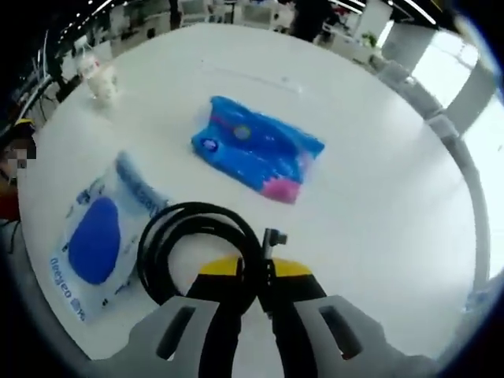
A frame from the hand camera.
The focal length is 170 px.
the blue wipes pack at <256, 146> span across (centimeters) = 7.4
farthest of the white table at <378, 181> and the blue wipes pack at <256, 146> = white table
